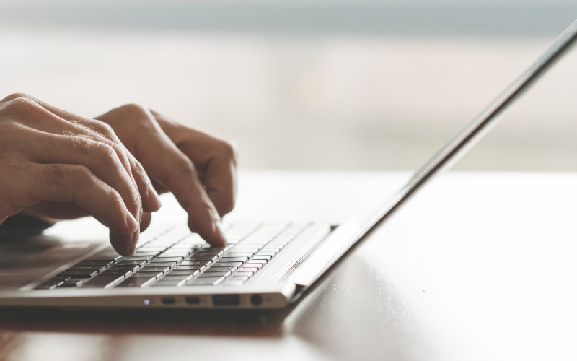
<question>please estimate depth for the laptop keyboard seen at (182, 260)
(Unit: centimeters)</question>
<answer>57.6 centimeters</answer>
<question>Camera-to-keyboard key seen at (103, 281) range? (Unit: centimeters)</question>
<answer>52.4 centimeters</answer>
